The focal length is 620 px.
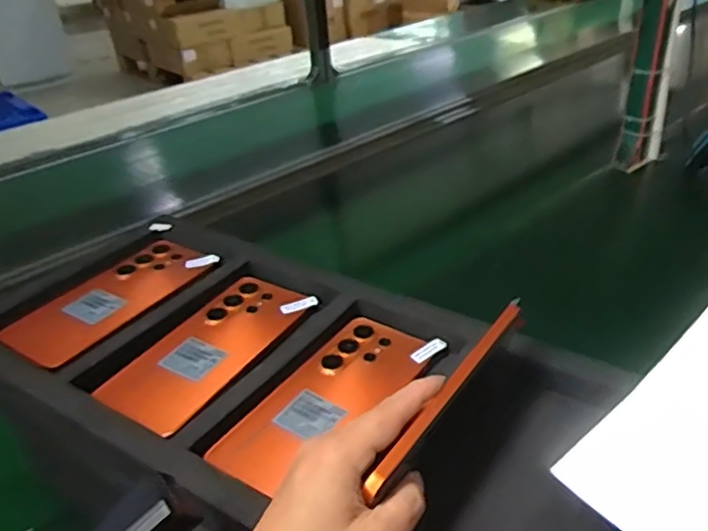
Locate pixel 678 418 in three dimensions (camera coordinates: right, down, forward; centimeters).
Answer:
(17.2, 8.1, 31.9)

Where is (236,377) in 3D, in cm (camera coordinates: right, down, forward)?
(-8.3, 8.0, 44.9)

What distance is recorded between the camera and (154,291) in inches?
21.79

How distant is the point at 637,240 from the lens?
1.175 m

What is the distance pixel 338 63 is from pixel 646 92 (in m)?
0.960

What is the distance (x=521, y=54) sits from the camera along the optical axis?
8.293 ft

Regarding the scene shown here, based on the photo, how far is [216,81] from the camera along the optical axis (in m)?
1.861

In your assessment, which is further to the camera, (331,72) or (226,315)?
(331,72)

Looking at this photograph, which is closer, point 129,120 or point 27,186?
point 27,186

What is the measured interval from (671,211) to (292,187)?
715mm

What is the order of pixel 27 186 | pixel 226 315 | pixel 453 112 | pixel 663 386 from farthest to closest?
pixel 453 112
pixel 27 186
pixel 226 315
pixel 663 386

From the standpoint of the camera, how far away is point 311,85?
1.717 meters

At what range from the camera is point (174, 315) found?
1.660 feet

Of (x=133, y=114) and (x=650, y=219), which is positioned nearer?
(x=650, y=219)

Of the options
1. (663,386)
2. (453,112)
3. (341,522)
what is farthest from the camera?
(453,112)

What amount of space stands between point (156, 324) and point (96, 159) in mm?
1010

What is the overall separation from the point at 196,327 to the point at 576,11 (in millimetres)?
2510

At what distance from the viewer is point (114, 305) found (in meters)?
0.531

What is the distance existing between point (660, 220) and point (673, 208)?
1.25 inches

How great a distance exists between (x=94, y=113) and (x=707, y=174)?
4.608 feet

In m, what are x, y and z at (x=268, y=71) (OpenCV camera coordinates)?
(-0.252, -0.578, 1.897)

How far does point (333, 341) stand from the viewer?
0.477 meters

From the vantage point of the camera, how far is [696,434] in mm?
309
